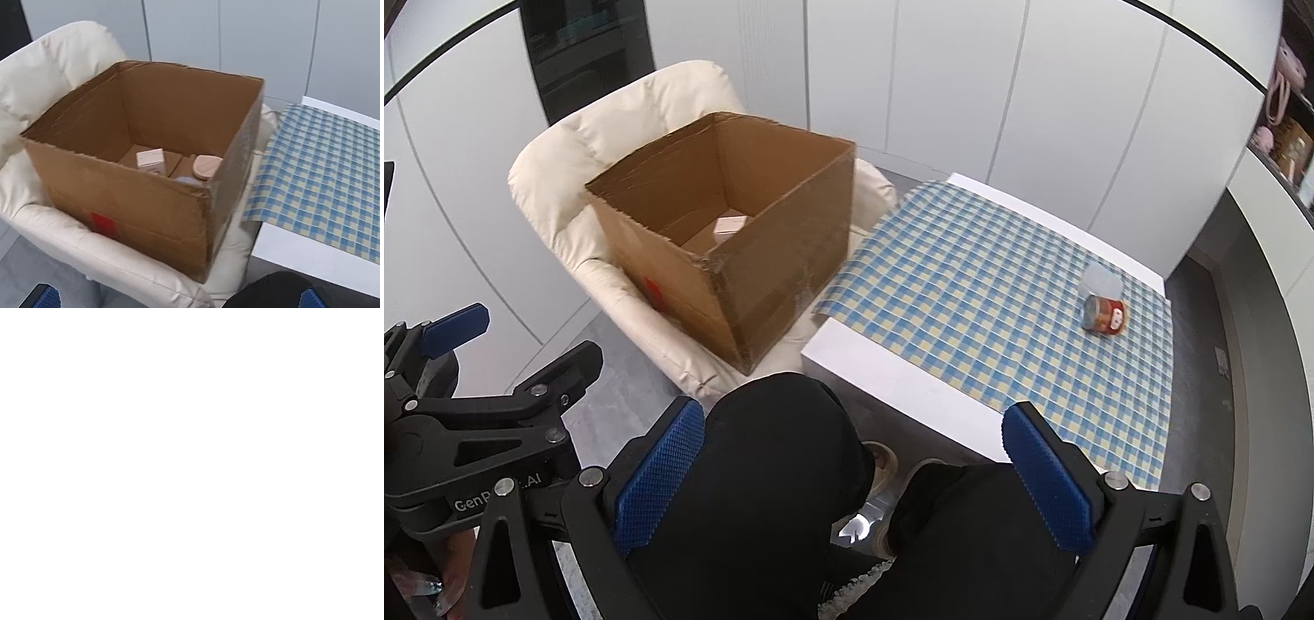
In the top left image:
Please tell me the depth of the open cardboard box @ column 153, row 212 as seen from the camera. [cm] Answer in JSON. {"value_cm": 33.9}
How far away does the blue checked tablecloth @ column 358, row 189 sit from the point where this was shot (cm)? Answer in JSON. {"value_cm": 49.7}
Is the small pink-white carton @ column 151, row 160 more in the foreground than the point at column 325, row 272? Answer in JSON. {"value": false}
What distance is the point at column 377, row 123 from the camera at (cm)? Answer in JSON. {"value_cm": 67.2}
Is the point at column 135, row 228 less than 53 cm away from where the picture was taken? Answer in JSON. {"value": true}
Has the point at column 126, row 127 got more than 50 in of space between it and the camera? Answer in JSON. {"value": false}
